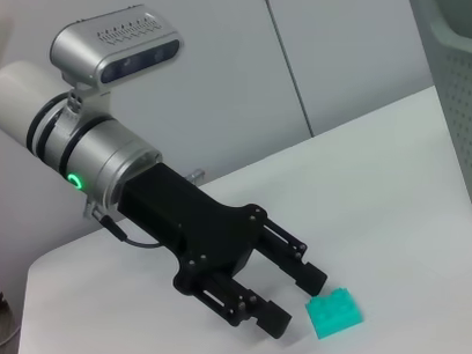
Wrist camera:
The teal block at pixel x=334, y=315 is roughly 0.033 metres across.
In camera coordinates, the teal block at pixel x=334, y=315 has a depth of 0.472 metres.
